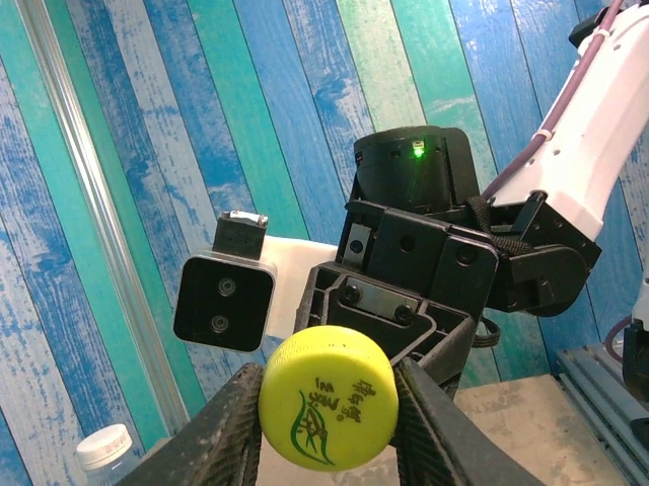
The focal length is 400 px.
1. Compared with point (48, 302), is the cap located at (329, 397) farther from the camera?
nope
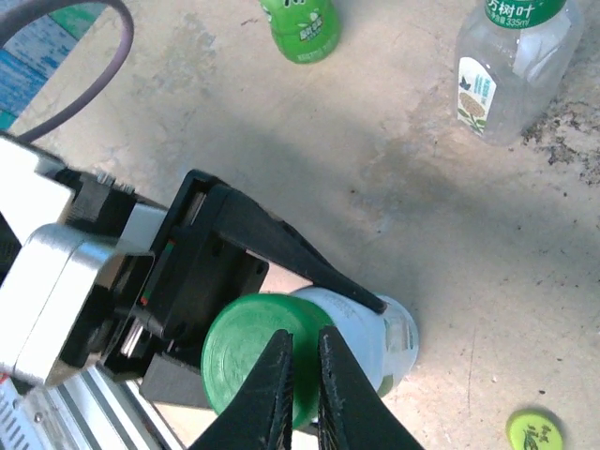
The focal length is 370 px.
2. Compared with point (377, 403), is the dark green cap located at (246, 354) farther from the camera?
yep
